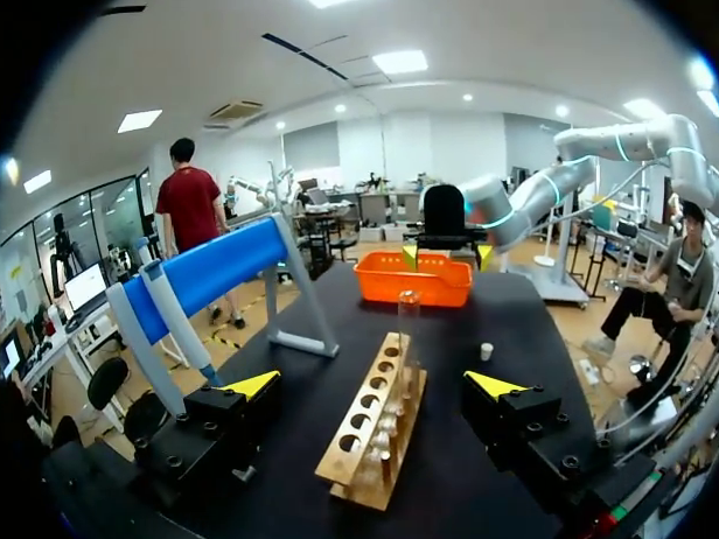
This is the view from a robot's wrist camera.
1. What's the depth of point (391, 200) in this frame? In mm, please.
The camera is 4387 mm from point (391, 200).
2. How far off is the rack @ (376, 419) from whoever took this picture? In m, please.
About 0.228 m.
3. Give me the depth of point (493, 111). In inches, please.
Close to 150.3 in.
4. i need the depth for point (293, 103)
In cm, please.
It's roughly 349.2 cm from the lens.
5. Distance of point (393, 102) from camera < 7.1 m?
yep
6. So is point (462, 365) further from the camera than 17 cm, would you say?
yep
